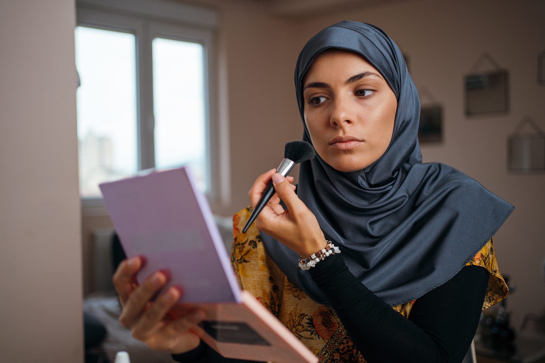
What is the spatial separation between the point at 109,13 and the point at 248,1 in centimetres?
132

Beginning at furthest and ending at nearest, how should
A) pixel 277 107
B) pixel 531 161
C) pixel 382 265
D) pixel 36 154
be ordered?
pixel 277 107 > pixel 531 161 > pixel 36 154 > pixel 382 265

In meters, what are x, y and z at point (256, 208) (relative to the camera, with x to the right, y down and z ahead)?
(-0.02, 0.04, 0.70)

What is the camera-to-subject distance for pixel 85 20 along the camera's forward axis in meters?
3.43

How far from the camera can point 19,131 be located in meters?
1.09

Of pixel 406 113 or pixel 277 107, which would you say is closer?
pixel 406 113

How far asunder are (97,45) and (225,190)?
163cm

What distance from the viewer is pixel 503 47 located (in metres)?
3.20

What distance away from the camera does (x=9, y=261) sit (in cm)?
107

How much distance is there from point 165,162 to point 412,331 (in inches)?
133

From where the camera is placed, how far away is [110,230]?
135 inches

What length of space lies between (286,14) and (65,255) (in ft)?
12.2

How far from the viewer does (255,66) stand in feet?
14.0

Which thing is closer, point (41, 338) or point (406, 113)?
point (406, 113)

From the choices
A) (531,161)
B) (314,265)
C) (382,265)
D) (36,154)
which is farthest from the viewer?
(531,161)

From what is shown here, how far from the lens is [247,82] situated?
13.8ft

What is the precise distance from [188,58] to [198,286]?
3806mm

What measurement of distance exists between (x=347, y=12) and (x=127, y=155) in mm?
2357

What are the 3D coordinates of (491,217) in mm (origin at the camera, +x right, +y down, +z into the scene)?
(441, 72, 884)

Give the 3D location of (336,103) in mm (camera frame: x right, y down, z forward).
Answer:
(126, -154, 860)

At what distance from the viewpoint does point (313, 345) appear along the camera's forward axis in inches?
37.8

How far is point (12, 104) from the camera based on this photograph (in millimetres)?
1075
